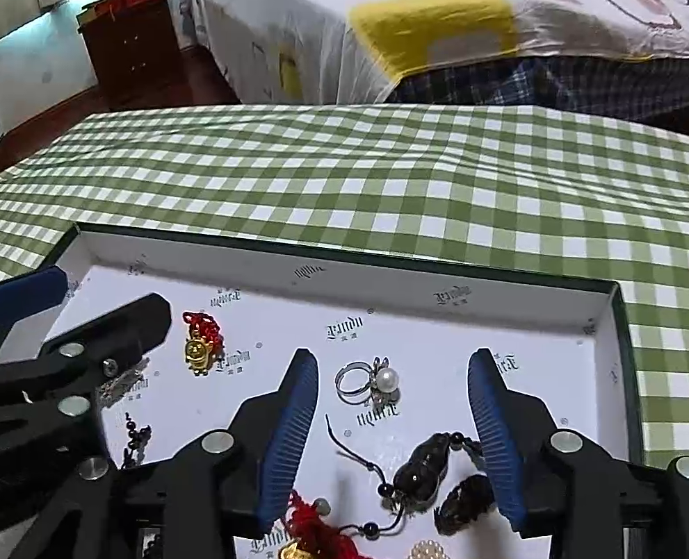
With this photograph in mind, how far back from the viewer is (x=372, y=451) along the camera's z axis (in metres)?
0.172

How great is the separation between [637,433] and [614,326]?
0.055 m

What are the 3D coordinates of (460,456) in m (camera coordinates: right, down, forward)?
(0.047, 0.075, 0.164)

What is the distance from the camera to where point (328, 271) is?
0.701 ft

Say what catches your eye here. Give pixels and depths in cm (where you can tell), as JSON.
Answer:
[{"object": "pearl ring", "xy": [370, 384]}, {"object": "dark carved pendant", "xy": [425, 474], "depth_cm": 15.1}]

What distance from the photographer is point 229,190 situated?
31.3 cm

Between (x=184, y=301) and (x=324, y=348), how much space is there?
0.093 metres

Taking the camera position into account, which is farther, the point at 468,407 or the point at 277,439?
the point at 468,407

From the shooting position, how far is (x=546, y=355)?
7.36 inches

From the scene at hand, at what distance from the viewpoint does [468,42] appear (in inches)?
17.30

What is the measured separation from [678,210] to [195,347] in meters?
0.330

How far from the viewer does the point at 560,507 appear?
0.060 meters

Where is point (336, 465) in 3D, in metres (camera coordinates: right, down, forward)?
(-0.005, 0.079, 0.170)

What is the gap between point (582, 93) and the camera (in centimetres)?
55.2

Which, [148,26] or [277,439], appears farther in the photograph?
[148,26]

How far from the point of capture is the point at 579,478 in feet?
0.204

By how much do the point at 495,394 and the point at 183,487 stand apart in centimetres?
7.1

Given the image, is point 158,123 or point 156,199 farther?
point 158,123
